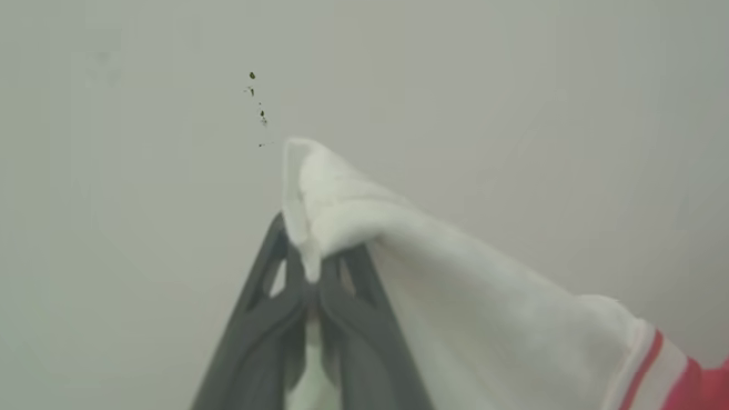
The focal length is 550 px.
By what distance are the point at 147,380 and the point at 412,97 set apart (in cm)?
29.0

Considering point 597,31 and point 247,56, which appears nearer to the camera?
point 247,56

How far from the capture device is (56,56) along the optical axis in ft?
1.077

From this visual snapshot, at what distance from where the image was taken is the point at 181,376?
13.61 inches

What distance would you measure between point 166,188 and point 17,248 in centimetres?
9.7

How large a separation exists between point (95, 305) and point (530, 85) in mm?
388

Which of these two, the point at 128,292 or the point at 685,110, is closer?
the point at 128,292

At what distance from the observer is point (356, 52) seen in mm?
425

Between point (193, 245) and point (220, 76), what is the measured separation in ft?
0.403

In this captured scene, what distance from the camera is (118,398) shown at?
1.107 ft

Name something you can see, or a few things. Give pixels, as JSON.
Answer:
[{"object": "white sleeve", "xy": [467, 305]}]

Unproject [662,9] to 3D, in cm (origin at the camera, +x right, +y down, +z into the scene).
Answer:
(26.9, -17.6, 48.8)

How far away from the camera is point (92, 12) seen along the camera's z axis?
339 millimetres

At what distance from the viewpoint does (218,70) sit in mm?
379

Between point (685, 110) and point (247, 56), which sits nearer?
point (247, 56)

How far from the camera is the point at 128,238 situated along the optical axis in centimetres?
33.7

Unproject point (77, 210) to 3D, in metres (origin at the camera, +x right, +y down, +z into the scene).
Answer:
(-0.180, 0.004, 0.329)

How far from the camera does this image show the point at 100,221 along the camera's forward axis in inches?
13.10
